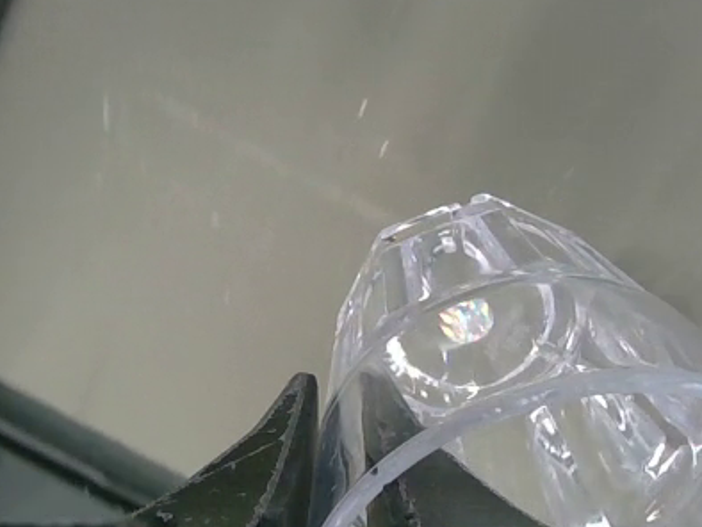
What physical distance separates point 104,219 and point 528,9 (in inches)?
9.07

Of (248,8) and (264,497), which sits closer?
(264,497)

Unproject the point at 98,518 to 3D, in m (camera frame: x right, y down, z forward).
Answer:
(-0.146, 0.149, 0.399)

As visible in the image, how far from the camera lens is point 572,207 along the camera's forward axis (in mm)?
324

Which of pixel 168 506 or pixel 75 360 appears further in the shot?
pixel 75 360

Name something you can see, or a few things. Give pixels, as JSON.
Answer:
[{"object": "clear glass tumbler", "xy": [556, 376]}]

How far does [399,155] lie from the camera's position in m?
0.33

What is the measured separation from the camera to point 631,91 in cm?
30.9

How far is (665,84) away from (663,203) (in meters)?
0.05

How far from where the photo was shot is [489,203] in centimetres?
32.8

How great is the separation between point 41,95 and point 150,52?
0.06 m

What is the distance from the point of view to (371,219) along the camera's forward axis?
1.117ft

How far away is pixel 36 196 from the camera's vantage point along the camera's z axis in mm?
367

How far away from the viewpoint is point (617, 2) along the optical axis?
0.994ft

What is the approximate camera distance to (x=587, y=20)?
0.31 m

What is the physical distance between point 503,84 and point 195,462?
256mm

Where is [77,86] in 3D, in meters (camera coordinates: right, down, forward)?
(-0.136, -0.088, 0.351)

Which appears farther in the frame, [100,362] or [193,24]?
[100,362]
